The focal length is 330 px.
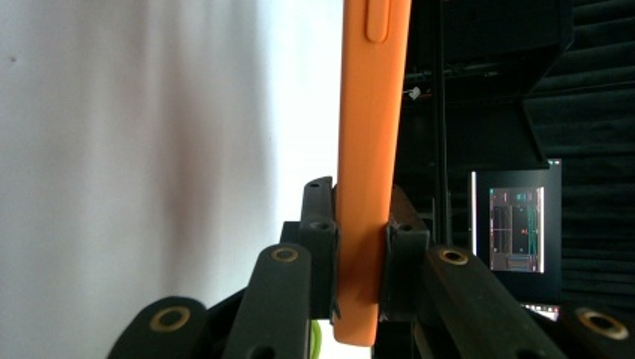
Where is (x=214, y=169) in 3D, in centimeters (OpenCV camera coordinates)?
(-4.8, -0.5, 15.2)

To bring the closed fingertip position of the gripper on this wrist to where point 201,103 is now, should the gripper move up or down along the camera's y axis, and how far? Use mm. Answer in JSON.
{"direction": "up", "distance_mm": 40}

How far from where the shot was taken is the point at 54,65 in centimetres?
9.0

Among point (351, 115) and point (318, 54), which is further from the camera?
point (318, 54)

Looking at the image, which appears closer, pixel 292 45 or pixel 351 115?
pixel 351 115

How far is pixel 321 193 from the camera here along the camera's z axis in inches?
3.77

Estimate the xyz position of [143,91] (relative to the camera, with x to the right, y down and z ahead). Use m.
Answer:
(-0.062, -0.031, 0.116)

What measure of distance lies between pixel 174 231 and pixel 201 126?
4.7cm

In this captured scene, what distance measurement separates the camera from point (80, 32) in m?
0.096

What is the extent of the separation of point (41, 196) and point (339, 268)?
0.081m

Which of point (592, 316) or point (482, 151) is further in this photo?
point (482, 151)

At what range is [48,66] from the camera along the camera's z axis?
88 millimetres

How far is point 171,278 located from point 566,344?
12.4cm

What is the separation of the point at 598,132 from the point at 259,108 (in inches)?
99.39

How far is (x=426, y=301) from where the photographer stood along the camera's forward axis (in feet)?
0.233

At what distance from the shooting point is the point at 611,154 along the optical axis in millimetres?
1991

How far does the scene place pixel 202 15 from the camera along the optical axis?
0.475 feet

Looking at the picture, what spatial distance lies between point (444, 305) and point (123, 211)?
0.334 feet

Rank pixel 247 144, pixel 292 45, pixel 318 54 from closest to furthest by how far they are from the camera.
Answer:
pixel 247 144 → pixel 292 45 → pixel 318 54

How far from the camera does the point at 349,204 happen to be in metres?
0.076

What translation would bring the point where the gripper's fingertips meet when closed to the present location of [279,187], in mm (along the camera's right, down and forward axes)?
(-33, -1, 99)

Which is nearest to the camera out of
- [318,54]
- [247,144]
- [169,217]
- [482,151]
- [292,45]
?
[169,217]

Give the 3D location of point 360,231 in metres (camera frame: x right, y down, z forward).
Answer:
(0.010, 0.012, 0.077)

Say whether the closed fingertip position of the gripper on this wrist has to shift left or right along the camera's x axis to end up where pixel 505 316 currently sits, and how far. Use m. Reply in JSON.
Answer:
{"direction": "right", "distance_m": 0.021}

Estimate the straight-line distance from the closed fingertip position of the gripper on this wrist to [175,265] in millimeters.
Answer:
73

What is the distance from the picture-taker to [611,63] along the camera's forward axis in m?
1.906

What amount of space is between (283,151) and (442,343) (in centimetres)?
16.8
